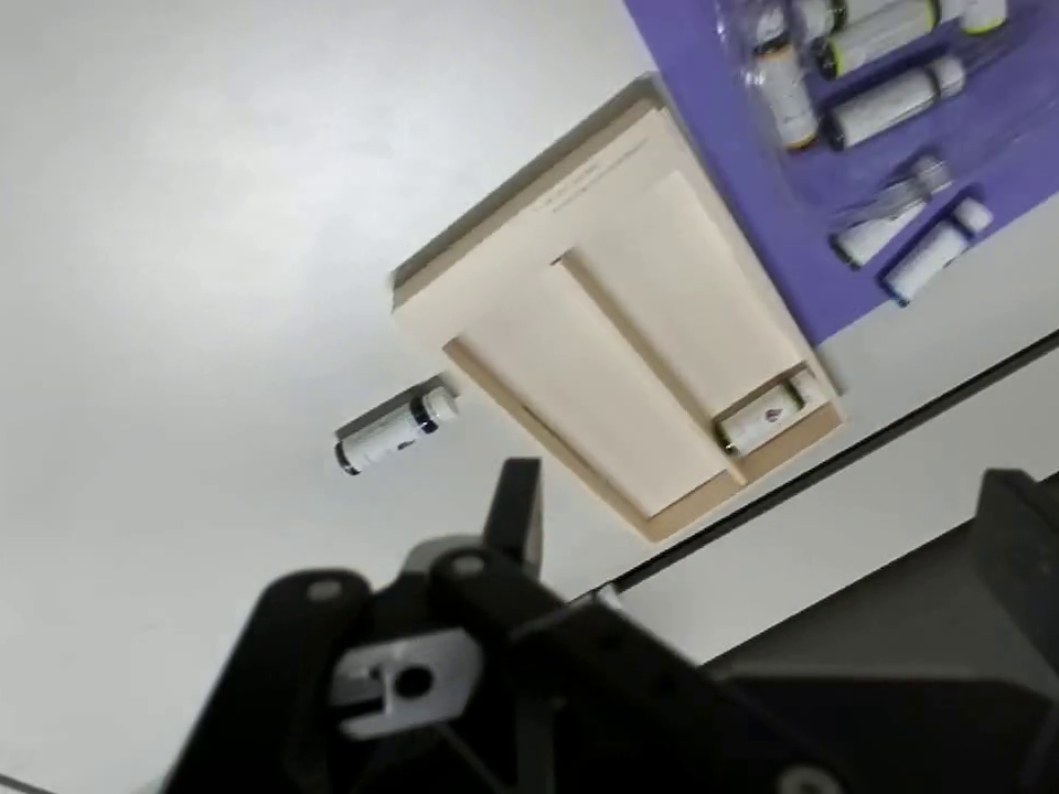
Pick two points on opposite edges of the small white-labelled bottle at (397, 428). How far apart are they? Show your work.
Real span ≈ 8.1 cm
Opposite edges: (339, 461), (454, 398)
Apparent span = √((454 - 339)² + (461 - 398)²) = 131 px
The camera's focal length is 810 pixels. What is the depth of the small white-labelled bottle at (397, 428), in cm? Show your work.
Distance from the camera = focal length · real span / apparent span = 810 · 8.1 / 131 = 50.1 cm
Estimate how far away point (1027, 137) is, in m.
0.502
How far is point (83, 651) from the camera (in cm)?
55.9
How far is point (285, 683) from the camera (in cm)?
9.0
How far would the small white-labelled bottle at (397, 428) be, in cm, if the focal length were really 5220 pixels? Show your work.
Distance from the camera = focal length · real span / apparent span = 5220 · 8.1 / 131 = 322.8 cm
